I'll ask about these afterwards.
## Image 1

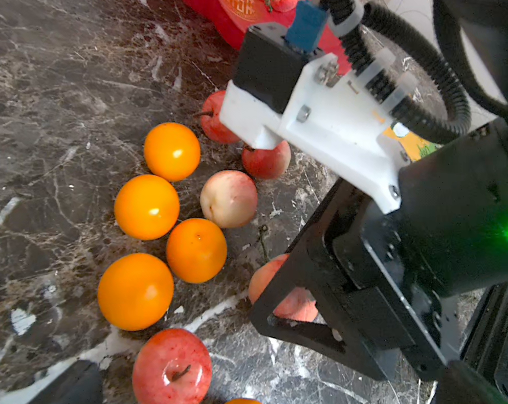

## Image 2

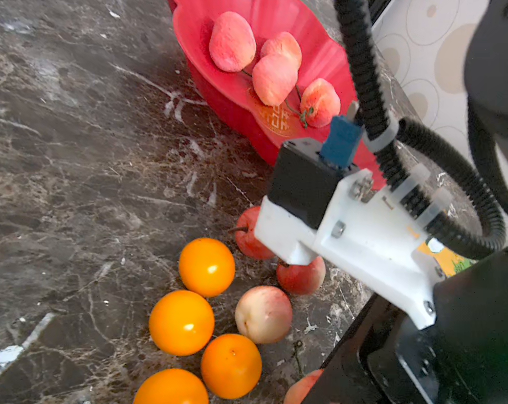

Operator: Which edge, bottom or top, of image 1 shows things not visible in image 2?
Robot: bottom
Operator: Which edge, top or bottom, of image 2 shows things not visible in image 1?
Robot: top
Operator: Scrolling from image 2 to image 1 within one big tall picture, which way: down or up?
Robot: down
